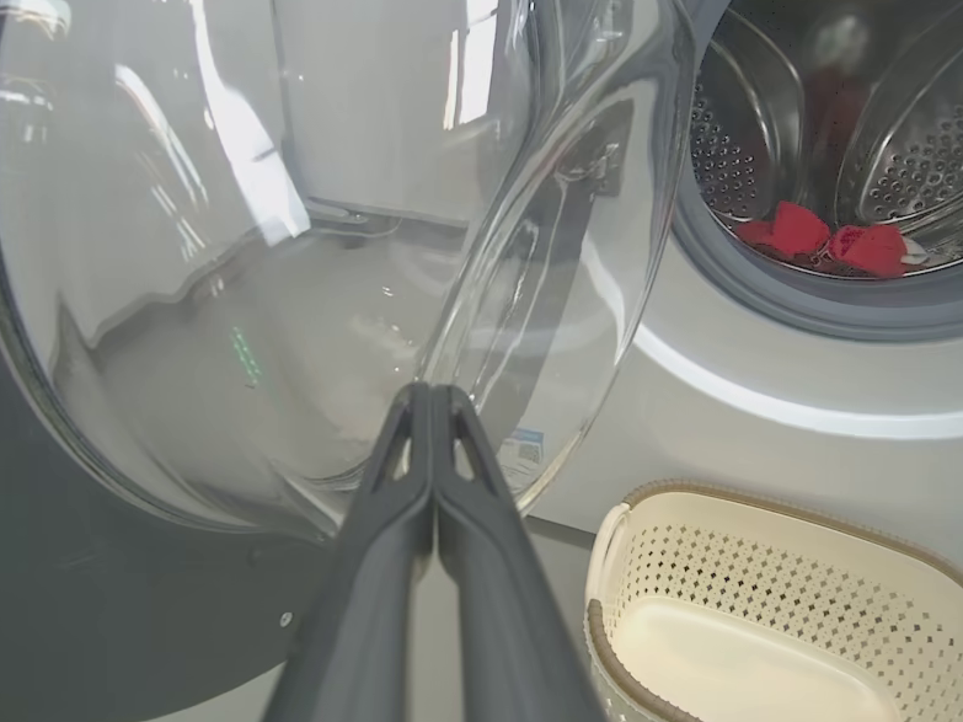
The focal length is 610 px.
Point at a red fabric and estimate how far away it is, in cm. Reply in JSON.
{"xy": [867, 247], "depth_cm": 43.8}
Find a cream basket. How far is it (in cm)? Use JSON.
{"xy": [791, 635], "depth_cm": 48.4}
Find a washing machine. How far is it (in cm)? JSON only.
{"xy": [899, 47], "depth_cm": 53.9}
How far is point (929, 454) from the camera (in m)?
0.412
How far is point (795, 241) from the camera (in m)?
0.453
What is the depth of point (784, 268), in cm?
43.6
